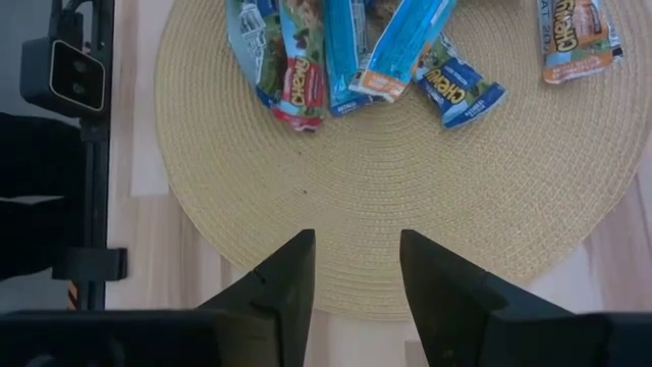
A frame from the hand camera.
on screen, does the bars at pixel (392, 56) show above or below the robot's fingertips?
Above.
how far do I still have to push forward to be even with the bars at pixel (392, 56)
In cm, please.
13.2 cm.
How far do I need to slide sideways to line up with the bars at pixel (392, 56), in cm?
Right 3.1 cm.
